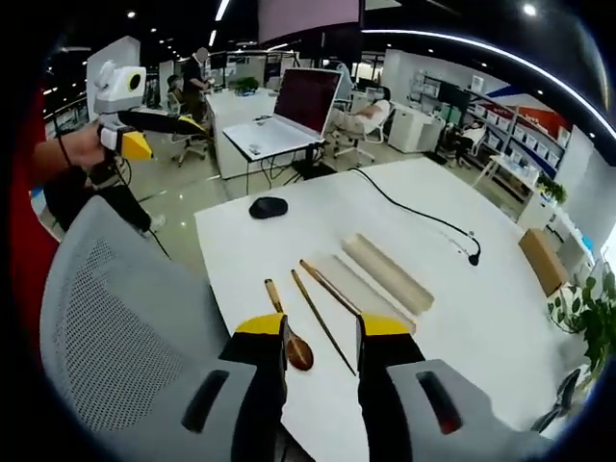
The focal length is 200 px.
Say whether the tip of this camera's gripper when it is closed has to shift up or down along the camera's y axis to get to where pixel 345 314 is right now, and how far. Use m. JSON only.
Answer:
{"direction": "down", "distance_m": 0.105}

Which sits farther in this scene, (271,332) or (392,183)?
(392,183)

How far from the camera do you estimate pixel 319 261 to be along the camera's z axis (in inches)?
16.70

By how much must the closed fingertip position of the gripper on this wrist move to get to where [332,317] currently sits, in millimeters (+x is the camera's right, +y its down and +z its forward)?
(14, 108, 207)

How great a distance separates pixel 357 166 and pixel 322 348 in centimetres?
248.7

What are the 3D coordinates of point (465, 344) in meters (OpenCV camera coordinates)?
(0.307, 0.249, 0.286)

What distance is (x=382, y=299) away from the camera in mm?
367

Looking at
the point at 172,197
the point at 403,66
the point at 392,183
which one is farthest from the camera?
the point at 403,66

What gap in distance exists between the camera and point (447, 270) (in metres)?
0.431

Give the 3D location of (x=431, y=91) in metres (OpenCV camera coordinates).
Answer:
(3.324, -3.903, 4.329)

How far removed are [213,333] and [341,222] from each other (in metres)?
0.392

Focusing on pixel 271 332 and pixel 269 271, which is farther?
pixel 269 271

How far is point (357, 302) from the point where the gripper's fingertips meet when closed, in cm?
25.6

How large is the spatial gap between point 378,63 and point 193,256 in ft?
21.369

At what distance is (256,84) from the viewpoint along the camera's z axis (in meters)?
2.378

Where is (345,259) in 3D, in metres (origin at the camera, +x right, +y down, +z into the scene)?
(0.058, 0.074, 0.435)

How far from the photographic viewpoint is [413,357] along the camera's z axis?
6.0cm

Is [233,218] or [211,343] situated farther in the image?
[233,218]

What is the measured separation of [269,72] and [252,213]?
482.2 centimetres

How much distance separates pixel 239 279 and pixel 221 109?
1978mm

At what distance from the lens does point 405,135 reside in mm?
3069

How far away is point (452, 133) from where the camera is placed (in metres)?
3.391

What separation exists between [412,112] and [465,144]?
5.043 feet

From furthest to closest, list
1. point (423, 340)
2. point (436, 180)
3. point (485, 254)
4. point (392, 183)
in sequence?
point (436, 180) → point (392, 183) → point (485, 254) → point (423, 340)

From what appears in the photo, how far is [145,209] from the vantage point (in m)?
1.533

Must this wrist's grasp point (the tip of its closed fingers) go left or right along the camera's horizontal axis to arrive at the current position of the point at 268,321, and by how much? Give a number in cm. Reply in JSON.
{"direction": "left", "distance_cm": 3.7}

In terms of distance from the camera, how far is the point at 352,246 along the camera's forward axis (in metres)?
0.453
